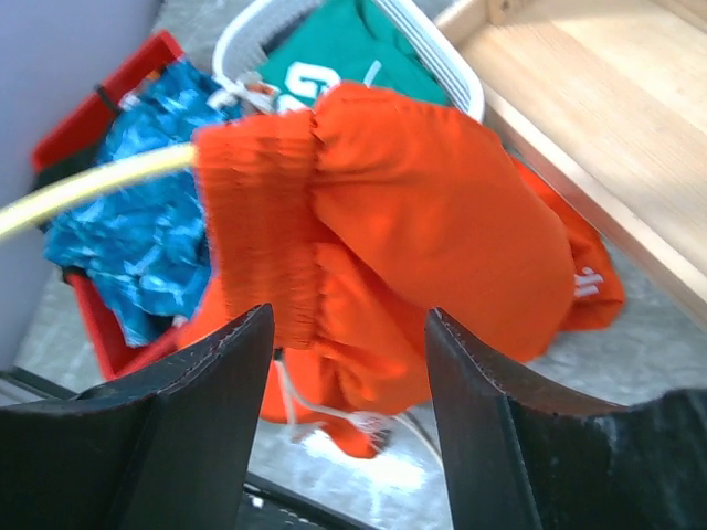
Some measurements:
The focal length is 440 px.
How much distance separates the camera from the spot at pixel [251, 39]?
=> approx. 587 mm
which is nearer, the spot at pixel [592, 322] or the spot at pixel [48, 134]
=> the spot at pixel [592, 322]
Please give distance of the spot at pixel [345, 331] from the spot at pixel [592, 322].
=> approx. 297 mm
How far is the spot at pixel [494, 279] from where the picture was taken?
=> approx. 246 mm
Looking at this photo, what's the depth of the spot at pixel [345, 331]?
=> approx. 219 mm
Please determine how far apart the spot at pixel [281, 98] and the spot at pixel [494, 279] are.
=> approx. 402 mm
Let me check the distance from the spot at pixel [251, 39] to the spot at pixel [270, 32].
=> approx. 28 mm
Depth to the spot at pixel [281, 98], please.
=> approx. 538 mm
